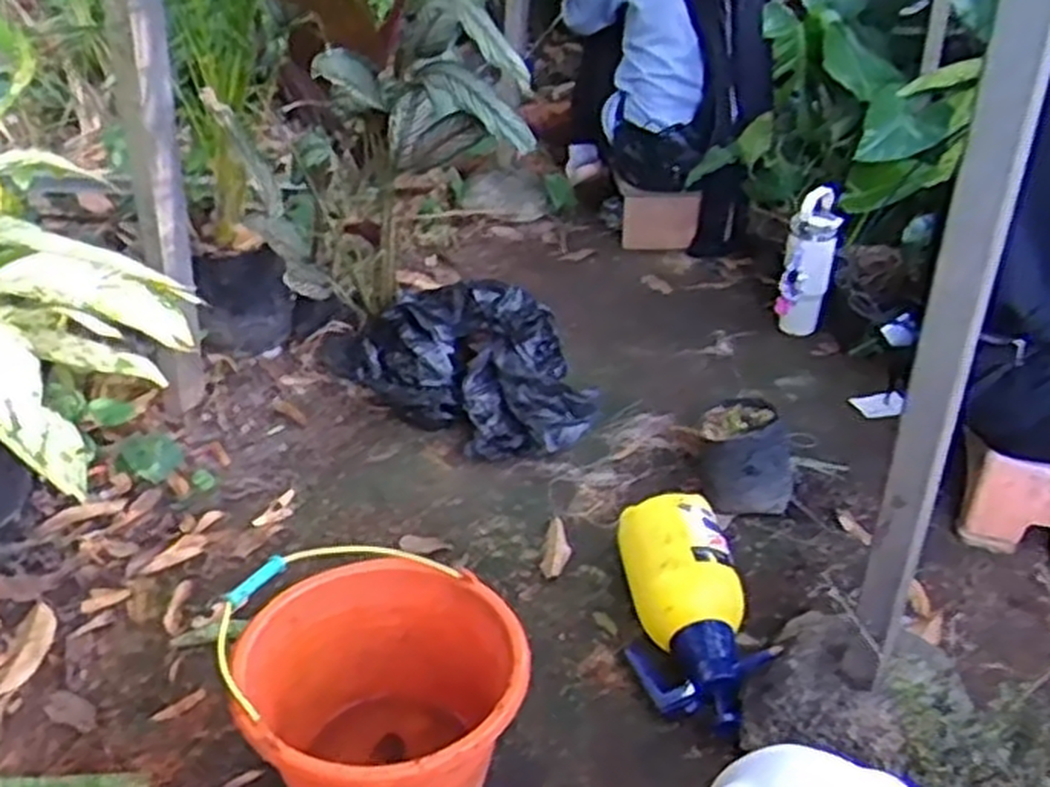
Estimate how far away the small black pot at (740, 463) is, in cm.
140.2
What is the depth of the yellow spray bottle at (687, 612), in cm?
112.4
